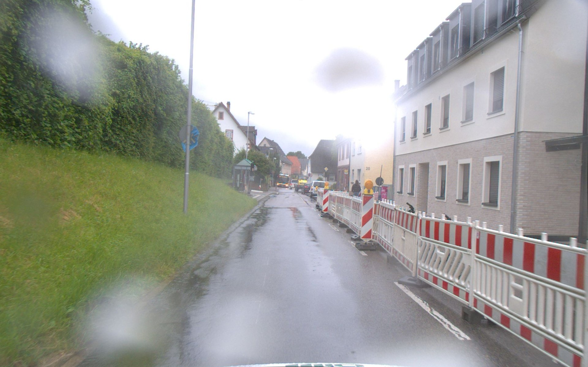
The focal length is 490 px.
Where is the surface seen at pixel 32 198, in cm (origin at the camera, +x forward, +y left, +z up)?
(761, 411, -26)

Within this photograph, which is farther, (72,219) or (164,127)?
(164,127)

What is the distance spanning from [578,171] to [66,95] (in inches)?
547

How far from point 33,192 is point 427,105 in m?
19.8

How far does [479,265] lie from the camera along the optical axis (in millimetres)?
5672

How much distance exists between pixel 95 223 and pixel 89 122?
6707mm

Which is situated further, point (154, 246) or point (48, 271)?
point (154, 246)

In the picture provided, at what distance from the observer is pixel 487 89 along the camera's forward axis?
56.0 feet

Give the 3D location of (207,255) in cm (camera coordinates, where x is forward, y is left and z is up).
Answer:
(1208, 223, -175)

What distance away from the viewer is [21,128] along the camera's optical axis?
36.5ft

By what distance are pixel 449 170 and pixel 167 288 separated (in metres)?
15.8

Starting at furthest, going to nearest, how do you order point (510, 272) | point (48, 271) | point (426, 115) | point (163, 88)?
1. point (426, 115)
2. point (163, 88)
3. point (48, 271)
4. point (510, 272)

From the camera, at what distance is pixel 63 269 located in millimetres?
6016

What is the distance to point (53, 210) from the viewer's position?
762 centimetres

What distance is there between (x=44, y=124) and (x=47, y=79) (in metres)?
1.00

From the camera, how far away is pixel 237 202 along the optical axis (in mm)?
27180

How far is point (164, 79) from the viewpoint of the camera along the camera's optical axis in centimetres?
2045

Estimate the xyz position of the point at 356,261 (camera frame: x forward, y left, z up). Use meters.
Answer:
(10.19, -1.18, -1.58)

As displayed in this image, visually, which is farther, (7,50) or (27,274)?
(7,50)

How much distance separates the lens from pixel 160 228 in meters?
10.5

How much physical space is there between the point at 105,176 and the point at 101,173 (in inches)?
9.6

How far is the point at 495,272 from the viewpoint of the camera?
17.5ft

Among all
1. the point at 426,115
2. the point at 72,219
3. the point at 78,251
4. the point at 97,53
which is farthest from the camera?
the point at 426,115
